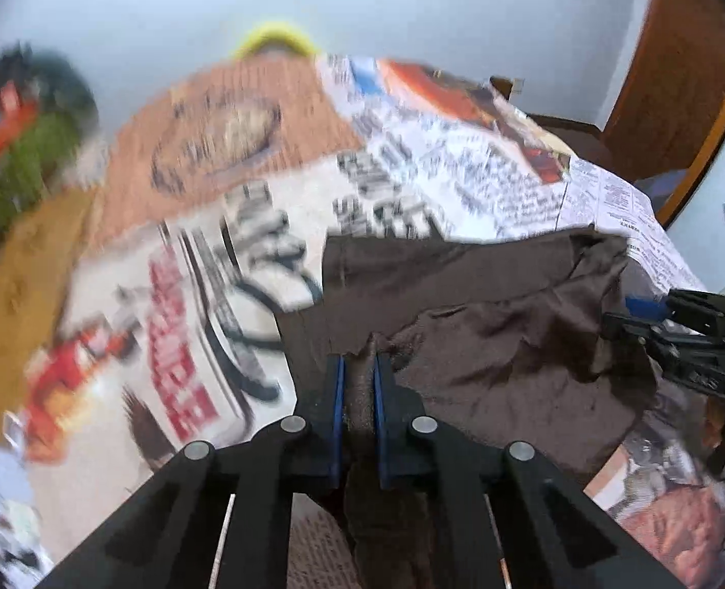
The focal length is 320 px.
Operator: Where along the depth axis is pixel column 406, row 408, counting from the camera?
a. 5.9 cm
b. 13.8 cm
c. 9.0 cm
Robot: c.
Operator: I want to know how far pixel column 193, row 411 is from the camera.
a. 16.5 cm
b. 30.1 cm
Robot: a.
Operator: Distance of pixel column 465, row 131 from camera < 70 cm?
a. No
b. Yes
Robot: b.
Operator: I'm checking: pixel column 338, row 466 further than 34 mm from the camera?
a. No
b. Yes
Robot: b.
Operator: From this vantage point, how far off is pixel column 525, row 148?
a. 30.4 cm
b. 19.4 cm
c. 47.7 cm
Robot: a.
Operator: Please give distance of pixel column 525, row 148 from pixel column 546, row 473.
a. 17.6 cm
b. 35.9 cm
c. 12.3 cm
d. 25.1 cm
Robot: b.
